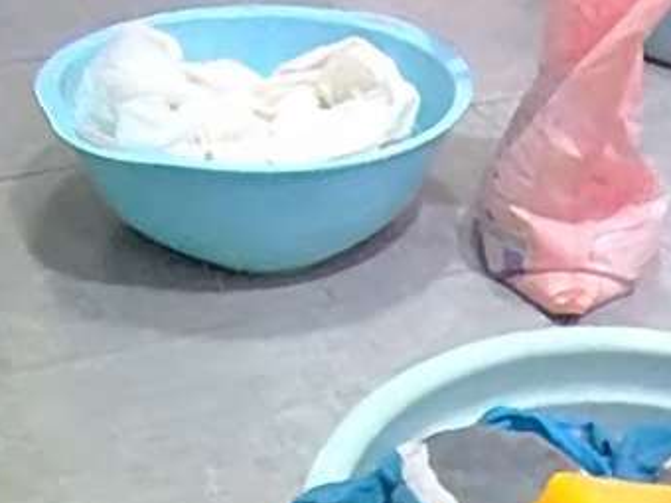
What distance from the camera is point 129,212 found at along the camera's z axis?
875 mm

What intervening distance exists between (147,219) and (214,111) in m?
0.159

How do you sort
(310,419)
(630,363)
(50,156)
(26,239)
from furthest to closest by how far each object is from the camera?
1. (50,156)
2. (26,239)
3. (310,419)
4. (630,363)

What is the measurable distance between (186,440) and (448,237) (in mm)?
349

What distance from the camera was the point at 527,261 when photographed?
867 millimetres

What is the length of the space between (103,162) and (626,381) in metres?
0.414

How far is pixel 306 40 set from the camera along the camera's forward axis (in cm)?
112.2

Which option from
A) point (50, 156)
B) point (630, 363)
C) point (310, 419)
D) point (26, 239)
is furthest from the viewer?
point (50, 156)

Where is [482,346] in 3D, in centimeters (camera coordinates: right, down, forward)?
(8.0, 5.1, 60.3)

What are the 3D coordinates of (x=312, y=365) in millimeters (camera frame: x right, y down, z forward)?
(-16, 82, 799)

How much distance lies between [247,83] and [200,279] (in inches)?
8.78

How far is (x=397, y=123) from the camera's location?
0.943 metres

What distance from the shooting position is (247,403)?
2.513 feet

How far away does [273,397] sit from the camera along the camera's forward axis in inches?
30.33

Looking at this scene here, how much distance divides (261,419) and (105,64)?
0.408 metres

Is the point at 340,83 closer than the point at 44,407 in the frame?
No

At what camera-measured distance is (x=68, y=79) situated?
98.7 cm

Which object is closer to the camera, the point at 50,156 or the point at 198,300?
the point at 198,300

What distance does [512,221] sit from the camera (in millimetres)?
868

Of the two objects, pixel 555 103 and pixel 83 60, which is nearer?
pixel 555 103

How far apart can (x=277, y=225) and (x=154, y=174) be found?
0.105m

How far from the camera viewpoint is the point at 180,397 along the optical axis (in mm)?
774

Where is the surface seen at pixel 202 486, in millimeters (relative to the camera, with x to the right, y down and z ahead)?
(-83, 146, 691)
